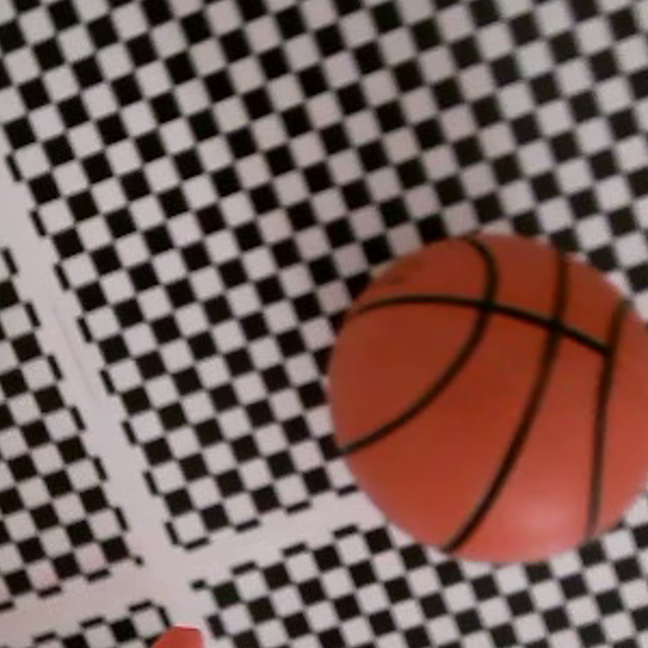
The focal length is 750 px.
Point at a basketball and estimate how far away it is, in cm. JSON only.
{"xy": [500, 396], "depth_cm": 11.9}
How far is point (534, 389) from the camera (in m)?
0.118
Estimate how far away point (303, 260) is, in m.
0.174
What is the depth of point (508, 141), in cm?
16.8
